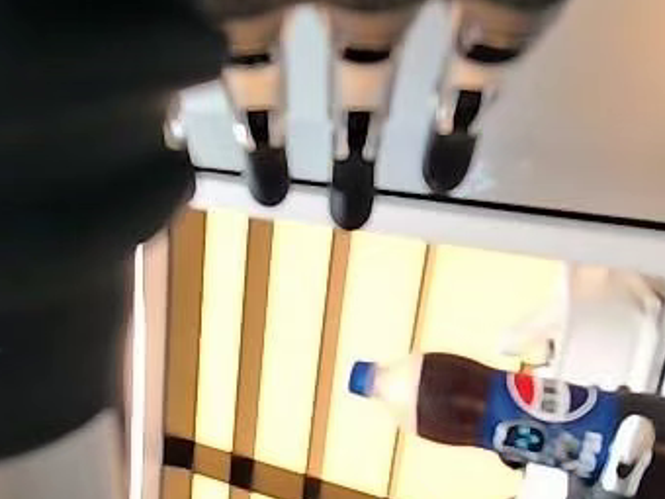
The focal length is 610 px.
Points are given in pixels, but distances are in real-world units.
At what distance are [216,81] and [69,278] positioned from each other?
2.6 centimetres

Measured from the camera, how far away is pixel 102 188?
2.44 inches

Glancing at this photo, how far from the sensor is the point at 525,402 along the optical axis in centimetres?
37.6

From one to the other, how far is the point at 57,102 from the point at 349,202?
4.99 inches

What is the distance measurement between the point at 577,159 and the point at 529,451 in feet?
0.555

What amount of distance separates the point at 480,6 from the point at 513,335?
88.7cm

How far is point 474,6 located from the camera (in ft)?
0.298

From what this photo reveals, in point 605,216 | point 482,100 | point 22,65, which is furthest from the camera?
point 605,216

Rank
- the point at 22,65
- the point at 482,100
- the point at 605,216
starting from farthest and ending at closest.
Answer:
the point at 605,216 > the point at 482,100 > the point at 22,65

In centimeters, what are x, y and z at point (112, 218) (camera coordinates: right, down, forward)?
(-2.3, -0.3, 6.4)

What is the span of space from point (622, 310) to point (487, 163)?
31.0 cm

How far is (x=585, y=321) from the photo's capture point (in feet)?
2.021

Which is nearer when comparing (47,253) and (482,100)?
(47,253)

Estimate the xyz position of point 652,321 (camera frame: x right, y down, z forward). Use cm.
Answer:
(29.2, 7.0, 60.0)

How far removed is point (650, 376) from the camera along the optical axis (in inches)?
23.82

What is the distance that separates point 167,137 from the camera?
0.221 ft

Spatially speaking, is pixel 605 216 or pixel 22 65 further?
pixel 605 216

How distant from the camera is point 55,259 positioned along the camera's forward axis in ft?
0.202

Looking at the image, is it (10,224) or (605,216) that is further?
(605,216)

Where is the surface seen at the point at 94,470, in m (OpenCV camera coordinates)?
(-0.032, 0.030, 0.077)

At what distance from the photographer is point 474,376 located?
1.254 feet

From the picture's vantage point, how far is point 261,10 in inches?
3.28
